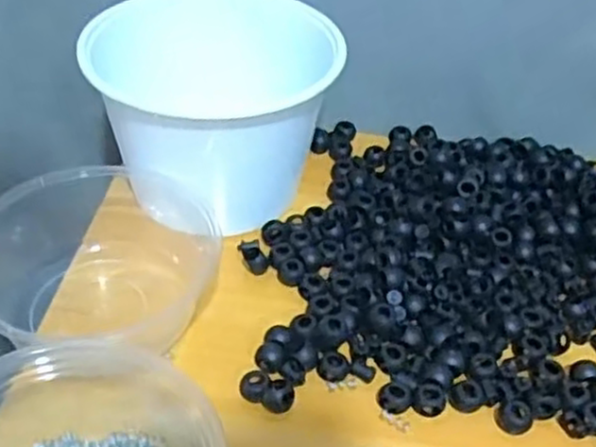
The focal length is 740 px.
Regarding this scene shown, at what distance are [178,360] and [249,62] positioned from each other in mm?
194

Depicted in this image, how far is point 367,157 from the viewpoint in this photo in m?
0.57

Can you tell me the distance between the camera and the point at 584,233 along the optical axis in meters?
0.51

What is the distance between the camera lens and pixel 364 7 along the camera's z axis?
1.812 ft

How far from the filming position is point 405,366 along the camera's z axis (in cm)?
42.2

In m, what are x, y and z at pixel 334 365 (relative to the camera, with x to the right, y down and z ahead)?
(0.021, 0.081, 0.422)

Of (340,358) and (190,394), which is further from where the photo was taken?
(340,358)

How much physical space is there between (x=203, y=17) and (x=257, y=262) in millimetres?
166

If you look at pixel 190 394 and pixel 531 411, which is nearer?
pixel 190 394

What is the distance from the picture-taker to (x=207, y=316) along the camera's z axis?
457 millimetres

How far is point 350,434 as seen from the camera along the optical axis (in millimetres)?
396

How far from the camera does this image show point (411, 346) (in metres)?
0.43

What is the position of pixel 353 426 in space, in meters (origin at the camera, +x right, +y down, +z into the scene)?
(0.030, 0.110, 0.399)

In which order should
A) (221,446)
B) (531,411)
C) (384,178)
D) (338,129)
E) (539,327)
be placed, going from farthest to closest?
1. (338,129)
2. (384,178)
3. (539,327)
4. (531,411)
5. (221,446)

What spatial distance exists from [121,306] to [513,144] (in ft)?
1.07

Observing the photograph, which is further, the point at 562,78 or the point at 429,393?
the point at 562,78

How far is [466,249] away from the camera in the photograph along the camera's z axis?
491mm

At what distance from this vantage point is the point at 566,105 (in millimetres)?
576

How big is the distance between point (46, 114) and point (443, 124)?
0.34 metres

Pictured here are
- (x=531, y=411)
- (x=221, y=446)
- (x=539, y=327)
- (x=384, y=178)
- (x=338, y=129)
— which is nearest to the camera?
(x=221, y=446)

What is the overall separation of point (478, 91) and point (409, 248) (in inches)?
6.63

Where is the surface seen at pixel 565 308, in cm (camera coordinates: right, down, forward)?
(16.3, 5.2, 45.9)

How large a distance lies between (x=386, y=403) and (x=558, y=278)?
0.507 feet
